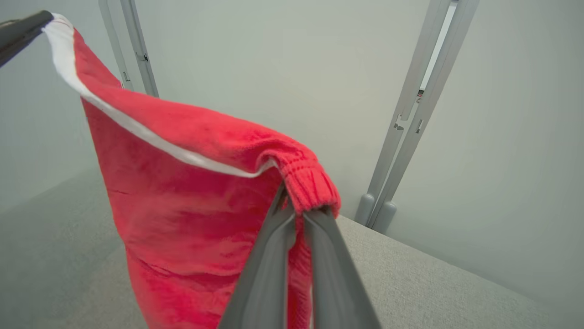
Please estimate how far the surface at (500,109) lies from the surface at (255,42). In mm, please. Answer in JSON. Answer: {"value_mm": 610}
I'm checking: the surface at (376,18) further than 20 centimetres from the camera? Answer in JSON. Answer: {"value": true}
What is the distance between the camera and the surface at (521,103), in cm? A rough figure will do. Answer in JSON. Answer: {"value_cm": 41}
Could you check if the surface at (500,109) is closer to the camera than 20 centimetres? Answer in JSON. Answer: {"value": false}
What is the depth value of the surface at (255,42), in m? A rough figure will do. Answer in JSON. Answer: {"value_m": 0.64}
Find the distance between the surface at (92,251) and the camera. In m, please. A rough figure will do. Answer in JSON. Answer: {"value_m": 0.33}
